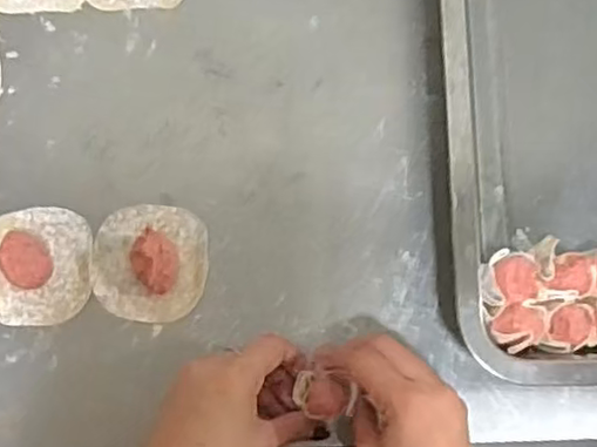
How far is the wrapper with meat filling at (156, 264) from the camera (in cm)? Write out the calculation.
Opposite edges: (149, 204), (149, 324)
True size ≈ 7.8 cm
Apparent size = 324 − 204 = 120 px
Focal length ≈ 750 px
Depth = focal length × true size ÷ apparent size = 750 × 7.8 ÷ 120 = 48.8 cm
